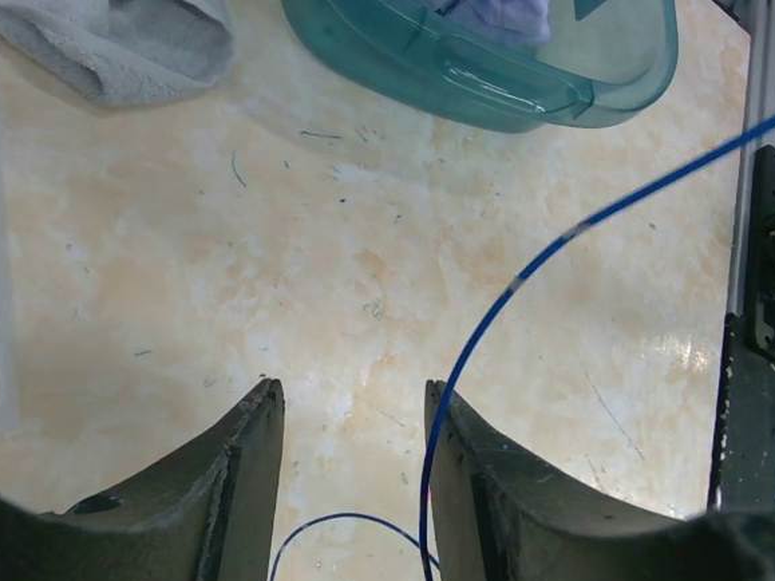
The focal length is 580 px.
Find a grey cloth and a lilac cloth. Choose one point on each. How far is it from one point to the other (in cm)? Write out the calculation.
Grey cloth: pixel (141, 52), depth ≈ 27.4 cm
Lilac cloth: pixel (515, 26), depth ≈ 32.6 cm
Difference across the image ≈ 19.7 cm
Depth difference = 32.6 − 27.4 = 5.2 cm
Straight-line distance = √(difference across the image² + depth difference²) = √(19.7² + 5.2²) = 20.4 cm
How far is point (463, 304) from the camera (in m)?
0.333
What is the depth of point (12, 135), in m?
0.252
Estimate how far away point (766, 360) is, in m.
0.438
